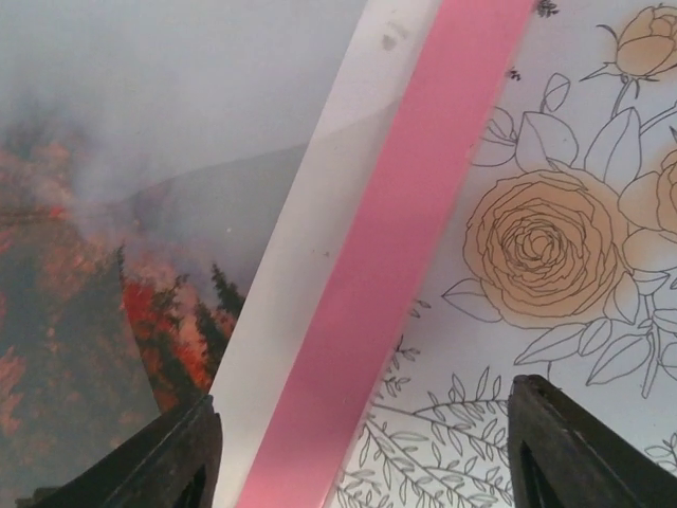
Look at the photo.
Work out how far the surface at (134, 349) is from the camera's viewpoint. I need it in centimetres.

About 13.2 centimetres.

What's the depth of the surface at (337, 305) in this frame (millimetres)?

About 116 millimetres.

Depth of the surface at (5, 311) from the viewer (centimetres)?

About 14.6 centimetres.

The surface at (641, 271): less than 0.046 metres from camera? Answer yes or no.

No.

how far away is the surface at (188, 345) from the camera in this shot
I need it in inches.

About 5.0 inches.

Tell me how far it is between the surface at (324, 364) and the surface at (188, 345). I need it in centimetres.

About 4.0 centimetres.

